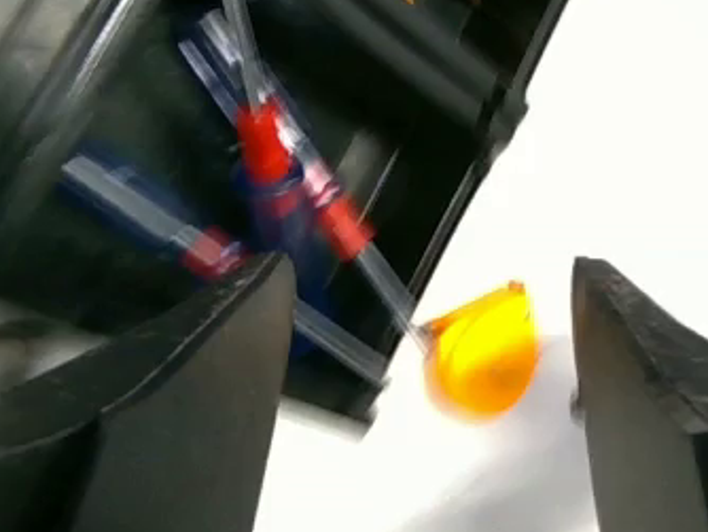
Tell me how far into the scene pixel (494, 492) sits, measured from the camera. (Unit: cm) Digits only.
44.3

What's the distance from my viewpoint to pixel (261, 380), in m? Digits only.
0.136

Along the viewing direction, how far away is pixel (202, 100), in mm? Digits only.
309

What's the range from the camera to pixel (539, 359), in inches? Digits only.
17.3

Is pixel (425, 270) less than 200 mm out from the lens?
no

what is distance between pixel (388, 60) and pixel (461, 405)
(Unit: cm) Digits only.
20.5

